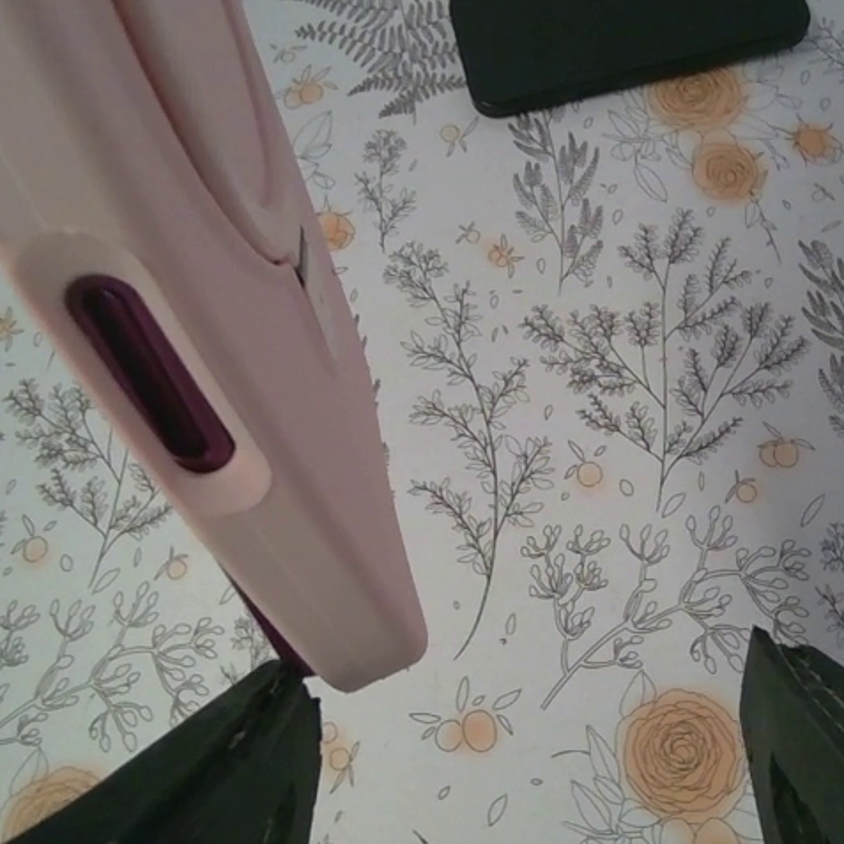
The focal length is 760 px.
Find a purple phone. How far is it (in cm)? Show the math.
Pixel: (644, 45)
Opposite edges: (462, 55), (759, 55)
Apparent span = 759 - 462 = 297 px
Real span: about 12.7 cm
Distance from the camera = focal length * real span / apparent span = 760 * 12.7 / 297 = 32.5 cm
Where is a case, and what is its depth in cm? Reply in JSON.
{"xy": [202, 296], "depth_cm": 6.0}
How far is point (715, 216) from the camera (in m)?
0.301
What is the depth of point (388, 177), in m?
0.315
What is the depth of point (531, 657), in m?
0.253
